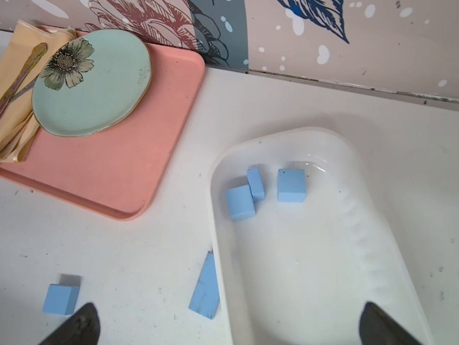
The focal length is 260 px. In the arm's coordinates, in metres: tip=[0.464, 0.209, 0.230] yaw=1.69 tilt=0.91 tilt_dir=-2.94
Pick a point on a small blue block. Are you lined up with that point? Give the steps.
Small blue block: at (292, 178)
Where the gripper would land if it went straight down: (251, 306)
Offset right in the picture ≈ 0.051 m
Offset up in the picture ≈ 0.125 m
Picture right, in the arm's axes = (cos(yaw), sin(yaw)) = (cos(1.69), sin(1.69)) = (-0.119, 0.993)
Picture up, in the arm's axes = (-sin(yaw), cos(yaw)) = (-0.993, -0.119)
Move = offset right × picture right + offset up × picture up = 0.051 × (-0.119, 0.993) + 0.125 × (-0.993, -0.119) = (-0.130, 0.036) m
New position = tip + move = (0.464, 0.209) + (-0.130, 0.036) = (0.334, 0.245) m
Length of the move = √((-0.130)² + 0.036²) = 0.135 m
Lined up (within 0.02 m)? 0.135 ≥ 0.02, so no
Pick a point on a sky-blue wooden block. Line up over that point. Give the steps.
Sky-blue wooden block: at (60, 302)
Where the gripper would land if it went straight down: (251, 306)
Offset right in the picture ≈ -0.221 m
Offset up in the picture ≈ 0.000 m
Picture right, in the arm's axes = (cos(yaw), sin(yaw)) = (cos(1.69), sin(1.69)) = (-0.119, 0.993)
Picture up, in the arm's axes = (-sin(yaw), cos(yaw)) = (-0.993, -0.119)
Move = offset right × picture right + offset up × picture up = -0.221 × (-0.119, 0.993) + 0.000 × (-0.993, -0.119) = (0.026, -0.219) m
New position = tip + move = (0.464, 0.209) + (0.026, -0.219) = (0.490, -0.010) m
Length of the move = √(0.026² + (-0.219)²) = 0.221 m
Lined up before moving (within 0.02 m)? 0.221 ≥ 0.02, so no
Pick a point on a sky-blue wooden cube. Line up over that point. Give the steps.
Sky-blue wooden cube: at (240, 204)
Where the gripper would land if it went straight down: (251, 306)
Offset right in the picture ≈ -0.008 m
Offset up in the picture ≈ 0.098 m
Picture right, in the arm's axes = (cos(yaw), sin(yaw)) = (cos(1.69), sin(1.69)) = (-0.119, 0.993)
Picture up, in the arm's axes = (-sin(yaw), cos(yaw)) = (-0.993, -0.119)
Move = offset right × picture right + offset up × picture up = -0.008 × (-0.119, 0.993) + 0.098 × (-0.993, -0.119) = (-0.096, -0.020) m
New position = tip + move = (0.464, 0.209) + (-0.096, -0.020) = (0.368, 0.189) m
Length of the move = √((-0.096)² + (-0.020)²) = 0.098 m
Lined up before moving (within 0.02 m)? 0.098 ≥ 0.02, so no
